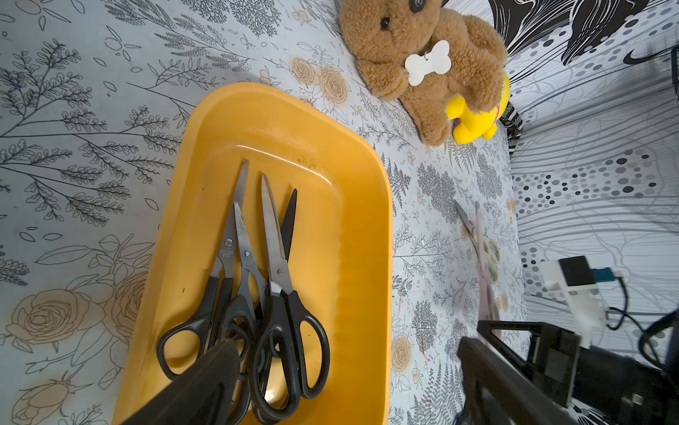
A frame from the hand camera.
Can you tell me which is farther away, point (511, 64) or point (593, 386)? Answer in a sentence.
Point (511, 64) lies farther out.
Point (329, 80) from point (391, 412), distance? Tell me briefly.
About 14.6 inches apart.
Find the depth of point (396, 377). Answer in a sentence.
Its depth is about 11.3 inches.
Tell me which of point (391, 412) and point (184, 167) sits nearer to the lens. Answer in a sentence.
It looks like point (184, 167) is nearer.
